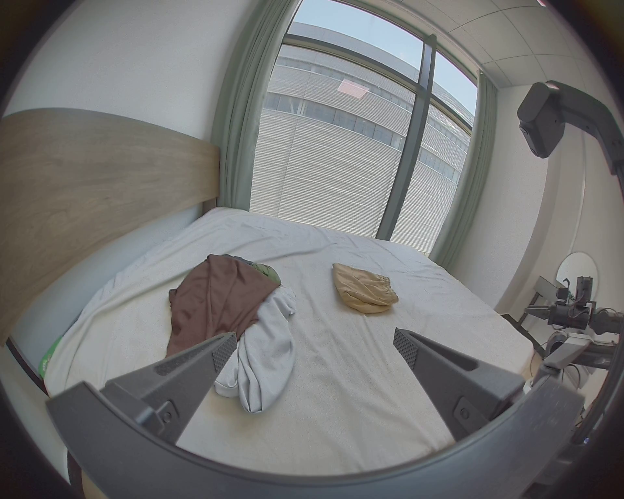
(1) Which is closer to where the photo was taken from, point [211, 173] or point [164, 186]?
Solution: point [164, 186]
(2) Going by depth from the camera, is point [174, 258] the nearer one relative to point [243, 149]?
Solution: yes
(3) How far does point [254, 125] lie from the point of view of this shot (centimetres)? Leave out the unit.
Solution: 102.4
